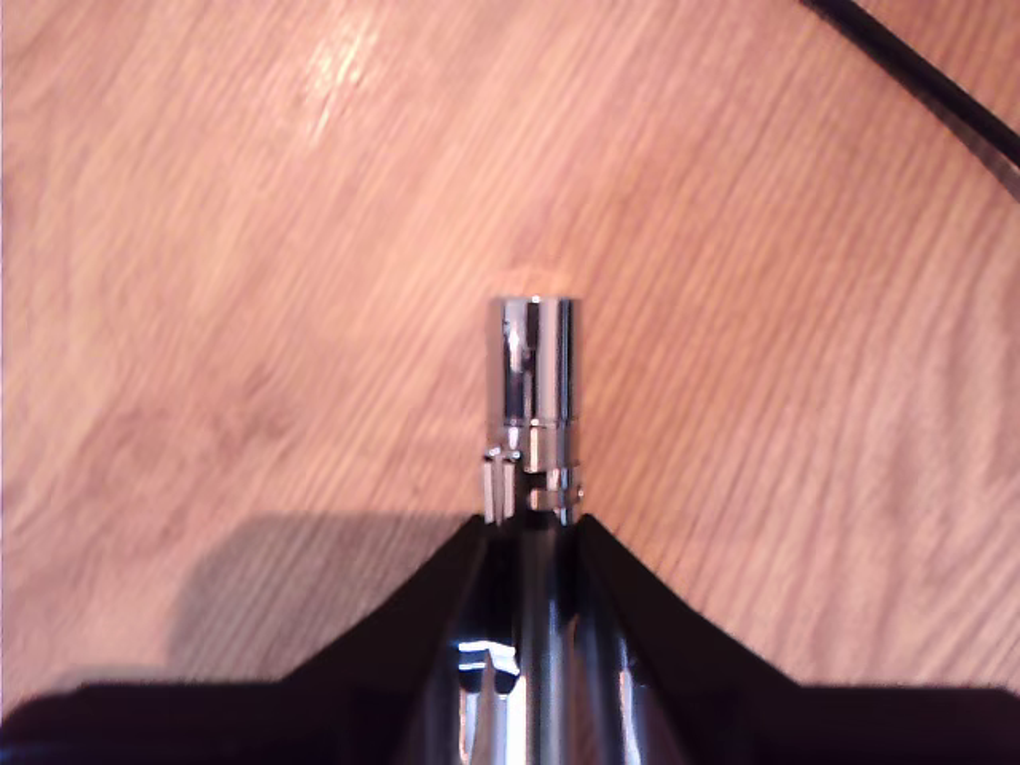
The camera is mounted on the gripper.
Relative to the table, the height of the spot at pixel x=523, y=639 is 20 millimeters.
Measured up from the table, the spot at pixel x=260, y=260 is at 0 millimeters.
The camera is 135 millimeters above the table.
